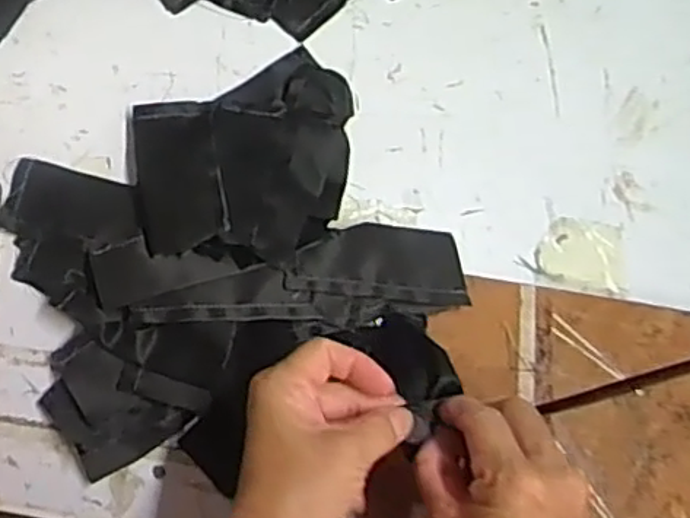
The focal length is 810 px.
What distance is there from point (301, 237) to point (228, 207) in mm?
51

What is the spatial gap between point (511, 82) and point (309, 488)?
0.349 metres

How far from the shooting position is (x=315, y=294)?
1.636ft

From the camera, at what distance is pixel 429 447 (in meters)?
0.436

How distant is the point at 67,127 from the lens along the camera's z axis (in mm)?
534

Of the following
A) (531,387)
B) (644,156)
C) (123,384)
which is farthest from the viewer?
(644,156)

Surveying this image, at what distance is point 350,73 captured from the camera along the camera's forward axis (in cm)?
58.6

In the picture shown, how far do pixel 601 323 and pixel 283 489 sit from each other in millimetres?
259

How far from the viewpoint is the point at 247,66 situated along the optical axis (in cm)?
57.2

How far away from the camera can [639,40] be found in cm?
64.6

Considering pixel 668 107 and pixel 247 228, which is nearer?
pixel 247 228

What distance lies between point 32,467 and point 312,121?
28.2 centimetres

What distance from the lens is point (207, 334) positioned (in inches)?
18.78

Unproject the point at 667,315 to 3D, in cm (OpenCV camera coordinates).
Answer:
(18.6, 3.2, 56.6)

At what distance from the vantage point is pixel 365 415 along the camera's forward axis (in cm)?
43.7

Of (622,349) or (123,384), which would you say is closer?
(123,384)

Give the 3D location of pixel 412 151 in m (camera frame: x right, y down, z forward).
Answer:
(0.041, -0.075, 0.582)

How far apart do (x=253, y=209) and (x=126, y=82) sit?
0.474 ft

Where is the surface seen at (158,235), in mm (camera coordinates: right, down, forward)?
(-116, -14, 496)

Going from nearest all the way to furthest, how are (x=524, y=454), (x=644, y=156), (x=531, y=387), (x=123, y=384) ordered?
(x=524, y=454)
(x=123, y=384)
(x=531, y=387)
(x=644, y=156)

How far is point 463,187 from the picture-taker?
0.583 meters

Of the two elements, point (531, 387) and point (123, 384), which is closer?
point (123, 384)

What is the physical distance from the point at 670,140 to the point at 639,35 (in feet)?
0.284
